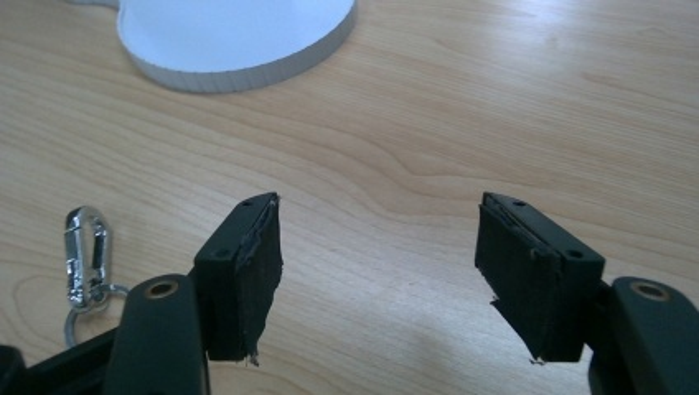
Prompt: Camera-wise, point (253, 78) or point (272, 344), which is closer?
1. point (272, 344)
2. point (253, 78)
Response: 1

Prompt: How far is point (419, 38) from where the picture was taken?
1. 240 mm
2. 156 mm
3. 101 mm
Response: 1

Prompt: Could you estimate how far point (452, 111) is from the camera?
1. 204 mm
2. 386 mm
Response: 1

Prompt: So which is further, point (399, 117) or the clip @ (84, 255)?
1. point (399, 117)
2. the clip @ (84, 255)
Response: 1

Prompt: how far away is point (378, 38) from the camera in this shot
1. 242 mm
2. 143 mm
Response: 1

